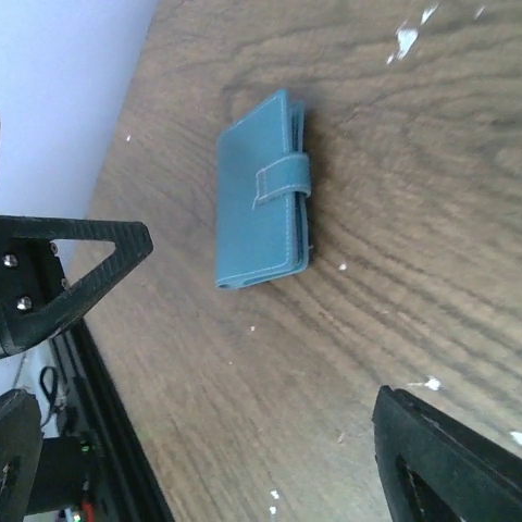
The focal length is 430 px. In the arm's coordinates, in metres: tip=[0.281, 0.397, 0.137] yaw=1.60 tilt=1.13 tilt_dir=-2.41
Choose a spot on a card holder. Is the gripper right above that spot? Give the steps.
Card holder: at (263, 174)
Going straight down, the gripper lands at: (462, 411)
Gap right in the picture ≈ -0.071 m
Gap up in the picture ≈ 0.126 m
Picture right, in the arm's axes = (cos(yaw), sin(yaw)) = (cos(1.60), sin(1.60)) = (-0.029, 1.000)
Picture up, in the arm's axes = (-sin(yaw), cos(yaw)) = (-1.000, -0.029)
Move = gap right * picture right + gap up * picture up = -0.071 * (-0.029, 1.000) + 0.126 * (-1.000, -0.029) = (-0.124, -0.075) m
Target = tip + move = (0.281, 0.397) + (-0.124, -0.075) = (0.157, 0.322) m
Length of the move = sqrt((-0.124)^2 + (-0.075)^2) = 0.145 m
Lined up (within 0.02 m)? 0.145 >= 0.02, so no
